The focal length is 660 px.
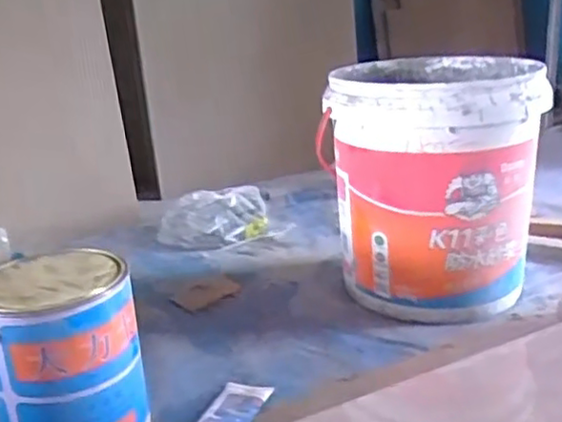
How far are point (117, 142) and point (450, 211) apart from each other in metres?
0.78

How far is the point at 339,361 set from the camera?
0.87 m

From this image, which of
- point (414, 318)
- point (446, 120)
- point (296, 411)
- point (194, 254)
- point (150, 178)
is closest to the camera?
point (296, 411)

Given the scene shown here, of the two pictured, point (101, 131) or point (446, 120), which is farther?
point (101, 131)

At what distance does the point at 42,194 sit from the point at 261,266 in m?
0.57

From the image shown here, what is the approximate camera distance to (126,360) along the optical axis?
695mm

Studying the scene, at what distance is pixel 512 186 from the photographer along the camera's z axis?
904 mm

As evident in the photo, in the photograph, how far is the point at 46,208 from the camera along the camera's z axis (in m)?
1.47

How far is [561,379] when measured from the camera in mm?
691

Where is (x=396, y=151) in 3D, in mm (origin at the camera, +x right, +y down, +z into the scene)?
(151, -78, 871)

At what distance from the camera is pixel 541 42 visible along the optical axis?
2504 mm

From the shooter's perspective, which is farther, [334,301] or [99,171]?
[99,171]

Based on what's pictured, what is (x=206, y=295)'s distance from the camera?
3.519ft

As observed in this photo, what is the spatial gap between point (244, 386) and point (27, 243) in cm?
67.4

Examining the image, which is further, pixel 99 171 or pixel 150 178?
pixel 150 178

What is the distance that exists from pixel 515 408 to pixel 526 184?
0.37m

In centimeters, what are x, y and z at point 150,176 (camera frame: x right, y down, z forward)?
(-32.3, -8.6, 163.4)

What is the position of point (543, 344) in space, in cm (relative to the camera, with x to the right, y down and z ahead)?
(29.7, 15.1, 75.7)

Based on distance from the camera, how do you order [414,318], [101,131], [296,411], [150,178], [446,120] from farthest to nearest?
[150,178]
[101,131]
[414,318]
[446,120]
[296,411]

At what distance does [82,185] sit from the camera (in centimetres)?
142.2

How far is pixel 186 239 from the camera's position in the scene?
1278mm

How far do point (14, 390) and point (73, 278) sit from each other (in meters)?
0.13

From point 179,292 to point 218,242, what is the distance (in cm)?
19.6
